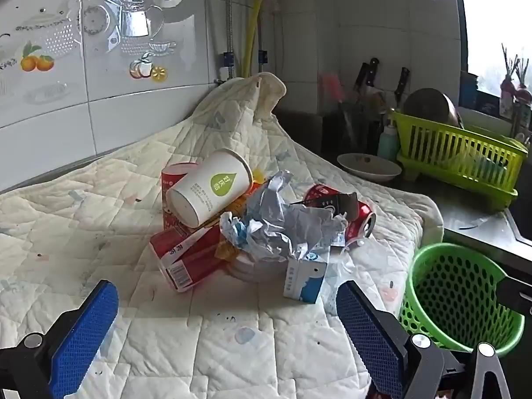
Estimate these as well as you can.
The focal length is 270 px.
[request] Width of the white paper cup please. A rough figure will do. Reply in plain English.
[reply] About 61 mm across.
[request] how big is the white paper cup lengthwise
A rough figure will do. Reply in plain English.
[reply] I'd guess 102 mm.
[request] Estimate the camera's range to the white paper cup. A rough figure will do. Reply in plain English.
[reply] I'd estimate 291 mm.
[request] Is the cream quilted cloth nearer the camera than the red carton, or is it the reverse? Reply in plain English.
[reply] The cream quilted cloth sits closer.
